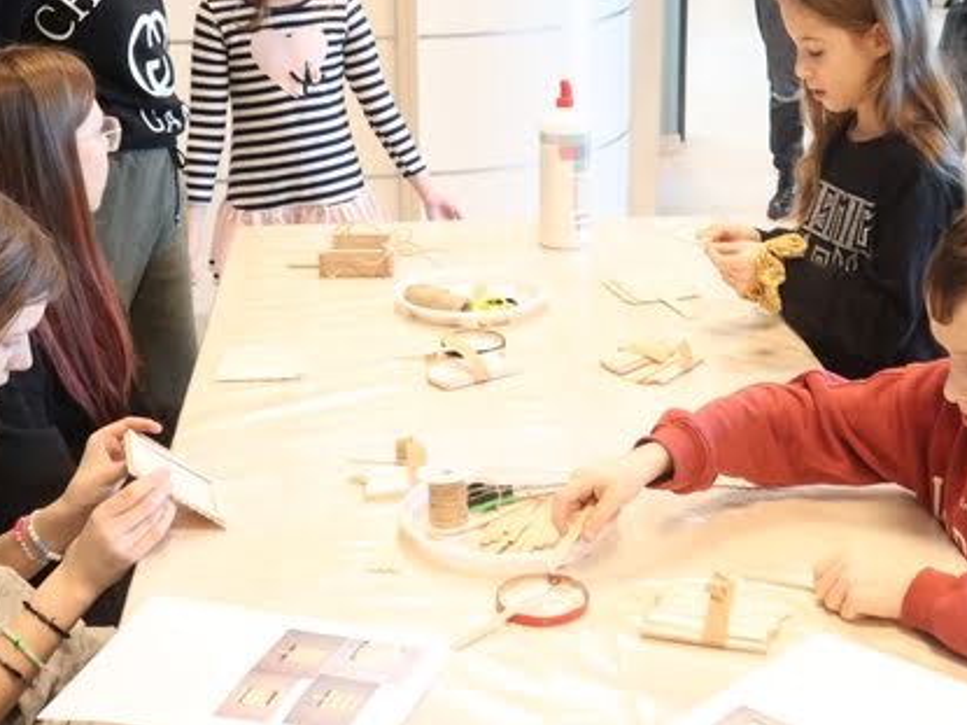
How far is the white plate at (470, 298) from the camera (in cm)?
241.0
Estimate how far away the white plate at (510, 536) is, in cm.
160.5
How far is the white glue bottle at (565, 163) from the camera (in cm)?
268.6
